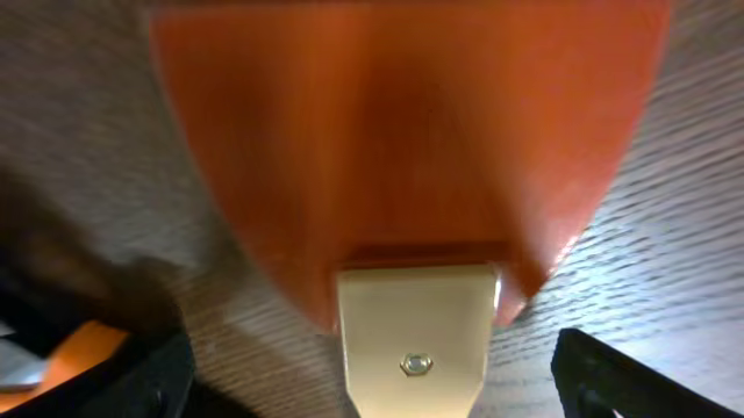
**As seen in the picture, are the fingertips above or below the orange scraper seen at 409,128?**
Below.

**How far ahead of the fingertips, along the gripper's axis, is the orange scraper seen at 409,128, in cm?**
About 1.1 cm.

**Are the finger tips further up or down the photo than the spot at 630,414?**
Up.

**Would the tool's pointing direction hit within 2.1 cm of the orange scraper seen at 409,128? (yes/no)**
no

